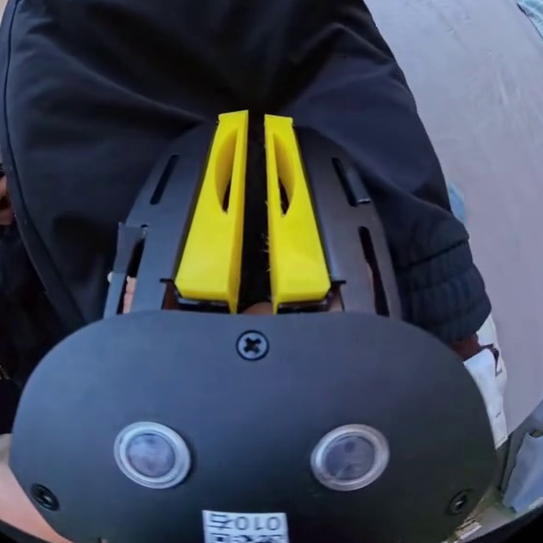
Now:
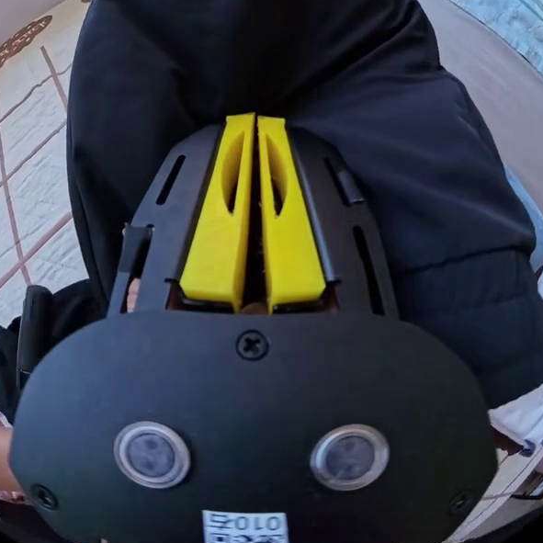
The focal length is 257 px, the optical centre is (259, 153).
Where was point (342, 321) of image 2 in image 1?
on the gripper
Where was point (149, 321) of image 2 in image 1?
on the gripper
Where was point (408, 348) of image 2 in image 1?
on the gripper
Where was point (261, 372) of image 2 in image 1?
on the gripper
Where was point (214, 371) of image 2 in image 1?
on the gripper
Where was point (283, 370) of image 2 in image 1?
on the gripper
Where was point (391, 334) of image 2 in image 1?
on the gripper
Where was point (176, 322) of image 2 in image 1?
on the gripper
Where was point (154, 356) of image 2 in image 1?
on the gripper
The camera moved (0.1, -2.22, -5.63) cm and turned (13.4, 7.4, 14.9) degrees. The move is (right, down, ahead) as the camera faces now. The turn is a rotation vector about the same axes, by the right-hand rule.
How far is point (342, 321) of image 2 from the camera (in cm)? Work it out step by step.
In image 1: it moves with the camera, so can't triangulate
Depth ≈ 4.8 cm
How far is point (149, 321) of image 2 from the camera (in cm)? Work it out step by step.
In image 1: it moves with the camera, so can't triangulate
Depth ≈ 4.8 cm
